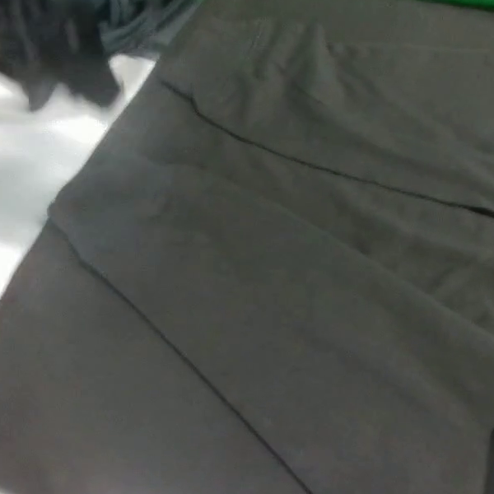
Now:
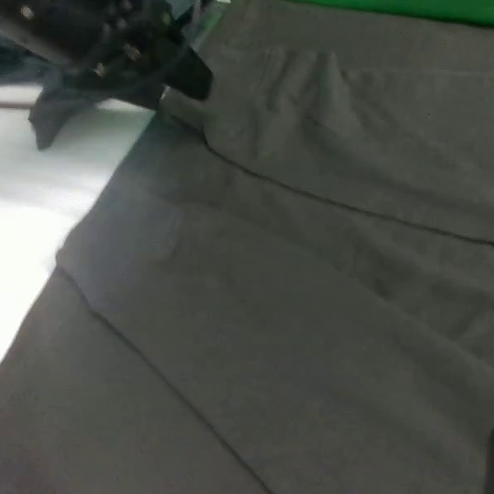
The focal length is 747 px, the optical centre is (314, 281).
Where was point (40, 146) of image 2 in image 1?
[32, 108]
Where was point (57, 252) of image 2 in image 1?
[49, 207]
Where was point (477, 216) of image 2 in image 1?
[453, 181]
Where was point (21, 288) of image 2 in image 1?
[14, 240]
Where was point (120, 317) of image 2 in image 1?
[110, 268]
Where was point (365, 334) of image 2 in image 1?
[346, 288]
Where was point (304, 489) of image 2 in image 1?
[285, 427]
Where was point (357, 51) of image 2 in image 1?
[343, 25]
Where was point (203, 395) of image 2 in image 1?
[190, 341]
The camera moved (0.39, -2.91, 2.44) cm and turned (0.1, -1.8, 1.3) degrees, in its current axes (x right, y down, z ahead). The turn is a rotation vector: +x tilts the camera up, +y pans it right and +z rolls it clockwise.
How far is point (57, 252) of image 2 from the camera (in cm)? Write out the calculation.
Match in image 1: (49, 207)
Lens distortion: small
With the camera's turn undone = (49, 207) rotated by (-0.1, 1.8, -1.3) degrees = (74, 215)
Shift in y = 215 − 252 = -37 px
Pixels from centre = 215 − 281 = -66 px
Depth = (focal length × move down − pixels from centre × move ahead) / shift = (747 × (-2.91) − (-66) × 2.44) / (-37) = (-2173.77 − (-161.04)) / (-37) = -2012.73 / (-37) = 54.4 cm
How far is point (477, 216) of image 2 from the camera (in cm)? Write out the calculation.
Match in image 1: (453, 181)
Lens distortion: small
With the camera's turn undone = (453, 181) rotated by (-0.1, 1.8, -1.3) degrees = (475, 178)
Shift in y = 178 − 216 = -38 px
Pixels from centre = 178 − 281 = -103 px
Depth = (focal length × move down − pixels from centre × move ahead) / shift = (747 × (-2.91) − (-103) × 2.44) / (-38) = (-2173.77 − (-251.32)) / (-38) = -1922.45 / (-38) = 50.6 cm
